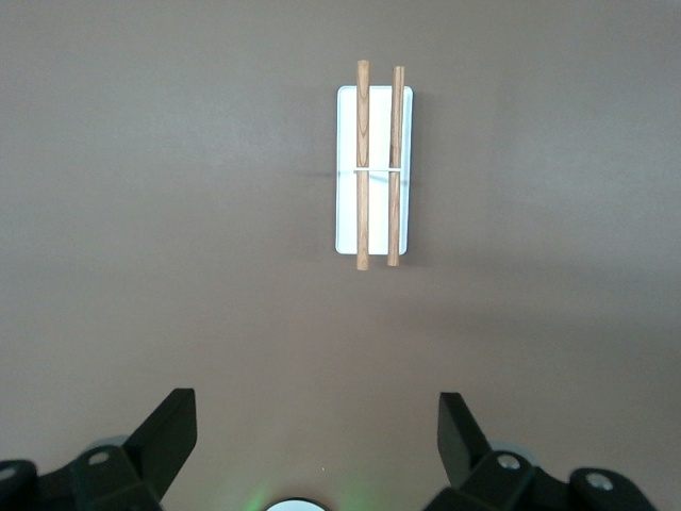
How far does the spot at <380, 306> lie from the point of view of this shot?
The camera is 0.641 m from the spot at <380, 306>.
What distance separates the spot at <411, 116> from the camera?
Its depth is about 0.591 m.
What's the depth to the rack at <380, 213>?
Close to 0.588 m.
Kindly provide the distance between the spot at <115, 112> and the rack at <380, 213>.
About 0.423 m apart.
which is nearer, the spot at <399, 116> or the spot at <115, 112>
the spot at <399, 116>
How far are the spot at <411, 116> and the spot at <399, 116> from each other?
0.103 m
